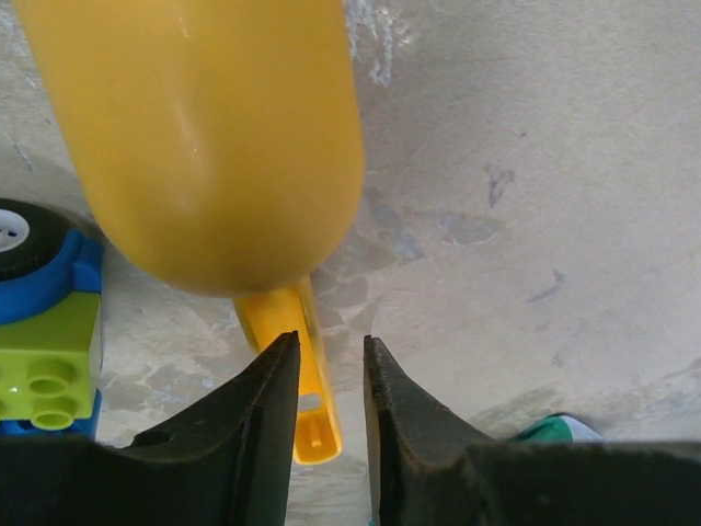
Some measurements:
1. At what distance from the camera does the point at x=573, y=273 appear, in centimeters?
Estimated at 19.3cm.
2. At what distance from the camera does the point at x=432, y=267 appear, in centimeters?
Estimated at 17.2cm.
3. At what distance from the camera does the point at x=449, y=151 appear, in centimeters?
Estimated at 13.6cm.
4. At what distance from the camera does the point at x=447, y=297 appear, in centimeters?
Estimated at 18.7cm.
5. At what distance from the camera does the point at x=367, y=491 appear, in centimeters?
Estimated at 34.8cm.
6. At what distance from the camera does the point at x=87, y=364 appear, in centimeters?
Estimated at 11.2cm.
